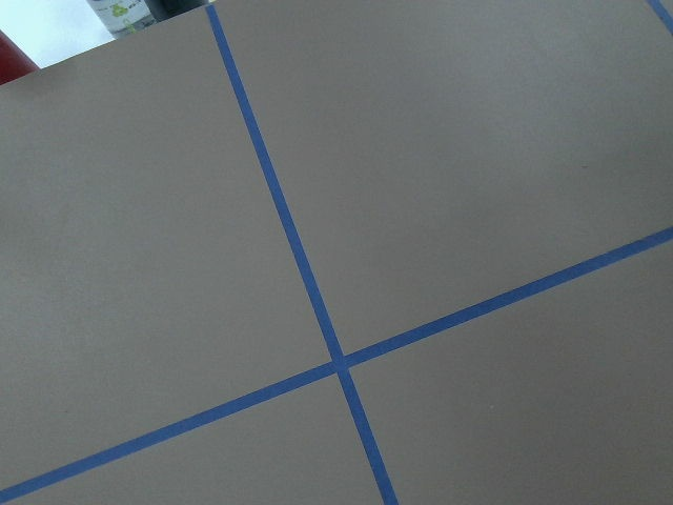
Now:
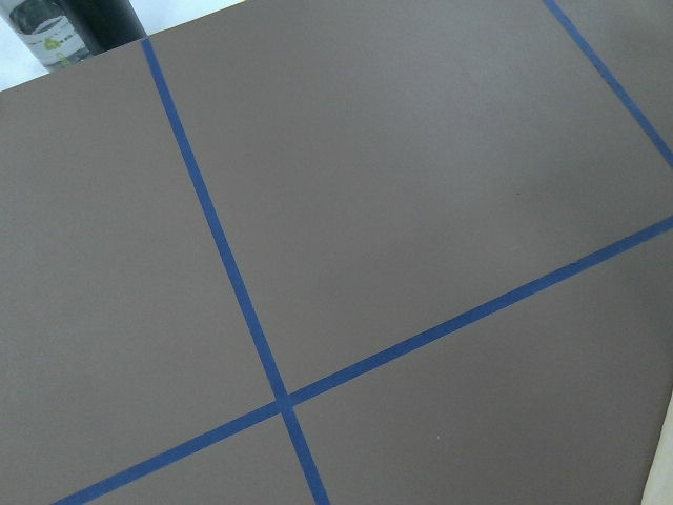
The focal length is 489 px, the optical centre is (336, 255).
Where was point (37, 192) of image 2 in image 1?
[108, 153]
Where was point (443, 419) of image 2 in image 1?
[497, 388]
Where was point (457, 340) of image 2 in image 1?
[515, 312]
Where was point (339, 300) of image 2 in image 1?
[396, 267]
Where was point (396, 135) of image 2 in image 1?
[459, 104]
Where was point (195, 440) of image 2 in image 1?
[254, 394]
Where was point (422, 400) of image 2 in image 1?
[476, 368]
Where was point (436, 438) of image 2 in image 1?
[490, 406]
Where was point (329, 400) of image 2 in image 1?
[384, 363]
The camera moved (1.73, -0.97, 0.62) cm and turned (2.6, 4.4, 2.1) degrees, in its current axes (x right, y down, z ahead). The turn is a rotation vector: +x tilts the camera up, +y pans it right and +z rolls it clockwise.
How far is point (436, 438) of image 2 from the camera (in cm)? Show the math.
Match in image 1: (490, 406)
Lens distortion: small
With the camera's turn undone = (490, 406) rotated by (-2.6, -4.4, -2.1) degrees = (457, 422)
Shift in x = 457 − 436 = 21 px
Pixels from centre = 457 − 336 = 121 px
Depth = (focal length × move right − pixels from centre × move ahead) ÷ shift = (489 × 1.73 − 121 × 0.62) ÷ 21 = (845.97 − 75.02) ÷ 21 = 770.95 ÷ 21 = 36.7 cm
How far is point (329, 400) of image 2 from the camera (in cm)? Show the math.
Match in image 1: (384, 363)
Lens distortion: small
With the camera's turn undone = (384, 363) rotated by (-2.6, -4.4, -2.1) degrees = (351, 385)
Shift in x = 351 − 329 = 22 px
Pixels from centre = 351 − 336 = 15 px
Depth = (focal length × move right − pixels from centre × move ahead) ÷ shift = (489 × 1.73 − 15 × 0.62) ÷ 22 = (845.97 − 9.3) ÷ 22 = 836.67 ÷ 22 = 38.0 cm
